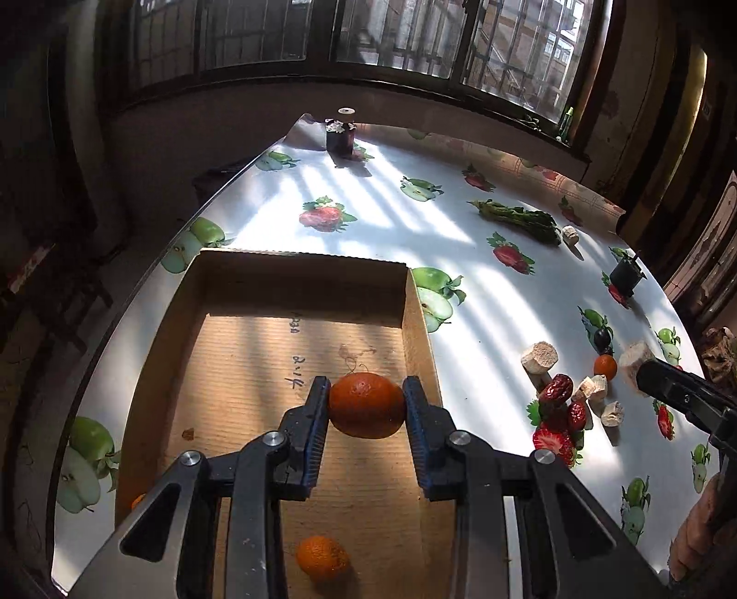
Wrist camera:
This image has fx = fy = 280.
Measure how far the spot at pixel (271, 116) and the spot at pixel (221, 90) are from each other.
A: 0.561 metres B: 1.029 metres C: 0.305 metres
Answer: C: 0.305 metres
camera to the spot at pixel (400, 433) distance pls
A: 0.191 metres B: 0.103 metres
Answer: A: 0.191 metres
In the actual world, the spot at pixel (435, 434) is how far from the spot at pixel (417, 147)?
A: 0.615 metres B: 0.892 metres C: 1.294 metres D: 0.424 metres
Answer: A: 0.615 metres
